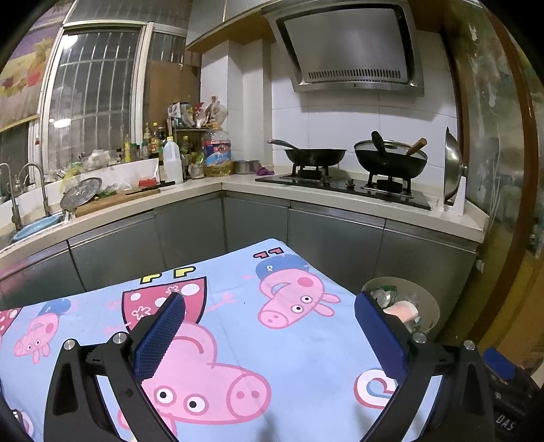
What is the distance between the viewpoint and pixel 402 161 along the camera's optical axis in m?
0.605

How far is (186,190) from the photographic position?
2.770ft

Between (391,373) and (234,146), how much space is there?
1.456 m

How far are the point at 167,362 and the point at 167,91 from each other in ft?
5.334

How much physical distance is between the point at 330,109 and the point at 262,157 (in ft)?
1.830

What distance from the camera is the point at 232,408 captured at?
19.4cm

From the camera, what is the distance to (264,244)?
0.584 meters

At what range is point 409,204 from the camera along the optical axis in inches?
23.36

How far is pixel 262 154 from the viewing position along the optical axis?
1336mm

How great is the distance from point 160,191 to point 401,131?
1239mm

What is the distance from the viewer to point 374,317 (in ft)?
0.283

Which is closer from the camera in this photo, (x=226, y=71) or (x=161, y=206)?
(x=161, y=206)

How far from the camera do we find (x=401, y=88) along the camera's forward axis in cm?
67.9

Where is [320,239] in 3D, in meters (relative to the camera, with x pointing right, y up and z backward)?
(0.196, -0.024, -0.779)

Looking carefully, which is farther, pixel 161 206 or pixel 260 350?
pixel 161 206

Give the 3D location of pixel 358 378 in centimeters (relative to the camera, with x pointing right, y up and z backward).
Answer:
(13.1, -21.2, -22.9)

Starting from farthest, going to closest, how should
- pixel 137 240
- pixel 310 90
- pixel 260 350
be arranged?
pixel 310 90 → pixel 137 240 → pixel 260 350

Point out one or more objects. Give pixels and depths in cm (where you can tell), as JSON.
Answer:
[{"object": "sink", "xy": [37, 224]}, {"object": "blue cartoon-pig tablecloth", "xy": [237, 282], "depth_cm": 44.2}]
